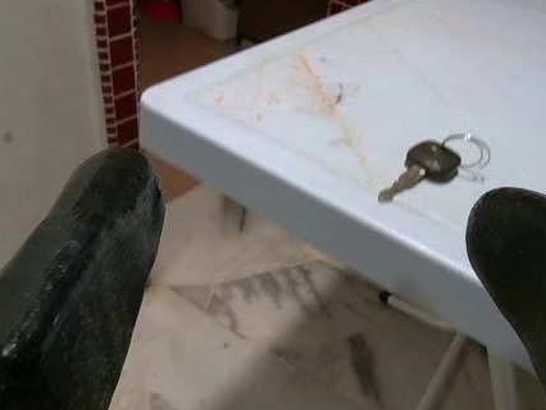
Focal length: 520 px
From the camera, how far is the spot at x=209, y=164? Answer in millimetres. about 375 mm
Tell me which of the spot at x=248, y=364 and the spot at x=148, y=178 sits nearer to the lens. the spot at x=148, y=178
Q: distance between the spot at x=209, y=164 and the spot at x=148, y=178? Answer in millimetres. about 283 mm
